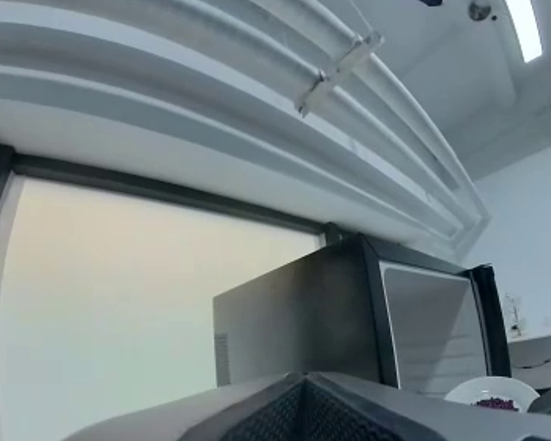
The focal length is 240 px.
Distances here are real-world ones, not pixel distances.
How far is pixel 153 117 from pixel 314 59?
59.4 centimetres

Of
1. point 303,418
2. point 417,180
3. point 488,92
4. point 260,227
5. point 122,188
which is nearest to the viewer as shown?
point 303,418

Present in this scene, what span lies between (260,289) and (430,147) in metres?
1.319

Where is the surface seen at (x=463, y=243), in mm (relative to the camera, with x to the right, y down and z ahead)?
(2099, 195, 2197)

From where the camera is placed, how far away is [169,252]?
0.930 meters

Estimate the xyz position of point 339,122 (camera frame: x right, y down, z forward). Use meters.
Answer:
(0.274, -0.443, 1.014)

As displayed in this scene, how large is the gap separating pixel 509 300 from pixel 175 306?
275.5cm

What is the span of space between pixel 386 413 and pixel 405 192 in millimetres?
1792

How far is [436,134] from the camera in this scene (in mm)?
1067

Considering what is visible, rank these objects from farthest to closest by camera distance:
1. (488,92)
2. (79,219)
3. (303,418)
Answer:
(488,92), (79,219), (303,418)

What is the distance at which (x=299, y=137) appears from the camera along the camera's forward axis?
1.143 meters

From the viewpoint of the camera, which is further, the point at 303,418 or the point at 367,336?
the point at 367,336

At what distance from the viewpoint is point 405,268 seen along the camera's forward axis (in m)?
0.215

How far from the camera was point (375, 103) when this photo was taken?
962mm

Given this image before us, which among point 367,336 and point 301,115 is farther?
point 301,115

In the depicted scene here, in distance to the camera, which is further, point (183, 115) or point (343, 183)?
point (343, 183)

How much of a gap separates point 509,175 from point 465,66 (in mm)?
1272

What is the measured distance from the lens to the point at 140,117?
2.453 feet

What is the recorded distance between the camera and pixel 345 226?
5.069 ft

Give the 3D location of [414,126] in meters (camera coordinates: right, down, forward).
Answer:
(0.661, -0.476, 1.029)

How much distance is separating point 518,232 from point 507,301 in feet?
2.368

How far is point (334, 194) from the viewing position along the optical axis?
47.54 inches

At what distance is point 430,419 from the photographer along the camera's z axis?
0.050m
